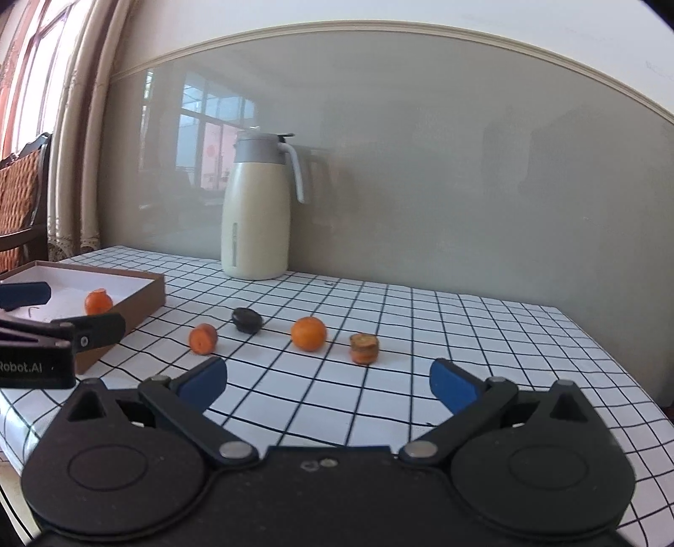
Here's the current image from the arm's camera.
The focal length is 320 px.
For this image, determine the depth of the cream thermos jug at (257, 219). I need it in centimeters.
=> Its depth is about 53.5 centimeters.
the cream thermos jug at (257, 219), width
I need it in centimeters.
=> Around 12.4 centimeters across.
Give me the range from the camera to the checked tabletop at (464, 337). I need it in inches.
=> Approximately 15.8 inches.
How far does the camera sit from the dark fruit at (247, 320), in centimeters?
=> 36.4 centimeters from the camera.
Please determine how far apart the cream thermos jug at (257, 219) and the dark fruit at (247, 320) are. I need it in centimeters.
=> Approximately 23.5 centimeters.
